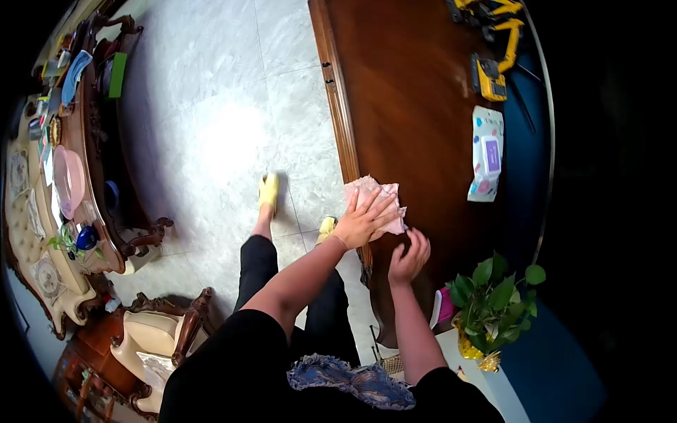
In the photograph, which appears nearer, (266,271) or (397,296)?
(397,296)

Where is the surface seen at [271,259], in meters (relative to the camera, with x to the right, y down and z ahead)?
(-0.217, 0.172, 0.716)

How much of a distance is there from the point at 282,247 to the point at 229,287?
0.483 metres

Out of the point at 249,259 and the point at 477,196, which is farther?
the point at 249,259

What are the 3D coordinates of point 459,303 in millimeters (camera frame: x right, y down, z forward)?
(308, 232, 435)

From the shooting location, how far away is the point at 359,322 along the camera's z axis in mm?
1360

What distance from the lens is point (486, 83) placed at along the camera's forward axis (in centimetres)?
37.4

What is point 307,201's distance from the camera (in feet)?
3.479

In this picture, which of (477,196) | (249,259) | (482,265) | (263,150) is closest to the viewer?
(482,265)

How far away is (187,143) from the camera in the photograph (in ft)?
2.896

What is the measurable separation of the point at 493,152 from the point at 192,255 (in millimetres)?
1515

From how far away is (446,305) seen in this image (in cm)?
62.8

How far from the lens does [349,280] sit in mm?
1264

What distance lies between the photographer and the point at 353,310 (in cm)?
133.7

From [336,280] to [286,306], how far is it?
41.8 centimetres

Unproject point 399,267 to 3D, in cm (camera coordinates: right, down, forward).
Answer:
(15.5, 13.8, 49.2)

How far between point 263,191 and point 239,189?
0.564ft

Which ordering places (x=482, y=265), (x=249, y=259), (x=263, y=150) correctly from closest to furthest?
(x=482, y=265) → (x=249, y=259) → (x=263, y=150)

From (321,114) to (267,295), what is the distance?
0.832 metres

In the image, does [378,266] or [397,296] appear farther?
[378,266]

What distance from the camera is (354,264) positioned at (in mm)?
1207

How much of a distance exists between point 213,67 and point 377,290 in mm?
1193

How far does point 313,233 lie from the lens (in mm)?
1120
